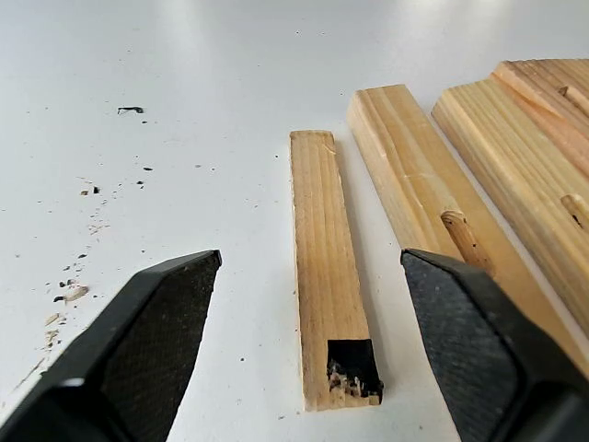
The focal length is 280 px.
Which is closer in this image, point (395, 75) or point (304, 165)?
point (304, 165)

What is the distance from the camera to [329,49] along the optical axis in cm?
22.3

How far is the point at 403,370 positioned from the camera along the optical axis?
101 mm

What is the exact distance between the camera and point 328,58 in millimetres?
214

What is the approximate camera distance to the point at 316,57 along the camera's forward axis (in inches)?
8.43

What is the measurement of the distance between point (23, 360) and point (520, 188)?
21.4cm

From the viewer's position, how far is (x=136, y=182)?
141 mm

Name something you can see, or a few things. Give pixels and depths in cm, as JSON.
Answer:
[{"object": "short crossbar", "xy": [322, 222], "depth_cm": 12.9}]

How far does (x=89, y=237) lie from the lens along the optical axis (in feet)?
0.403

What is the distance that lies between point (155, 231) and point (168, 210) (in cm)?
1.3

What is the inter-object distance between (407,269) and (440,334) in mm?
25

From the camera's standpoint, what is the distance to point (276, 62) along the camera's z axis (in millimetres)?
207

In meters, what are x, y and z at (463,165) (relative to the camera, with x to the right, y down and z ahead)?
(0.092, -0.043, 0.163)

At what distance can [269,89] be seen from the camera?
0.189 meters

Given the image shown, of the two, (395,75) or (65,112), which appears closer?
(65,112)

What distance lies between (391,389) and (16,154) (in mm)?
211

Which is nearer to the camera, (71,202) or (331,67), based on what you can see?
(71,202)

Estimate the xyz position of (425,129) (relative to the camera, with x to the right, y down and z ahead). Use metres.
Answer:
(0.066, -0.059, 0.152)
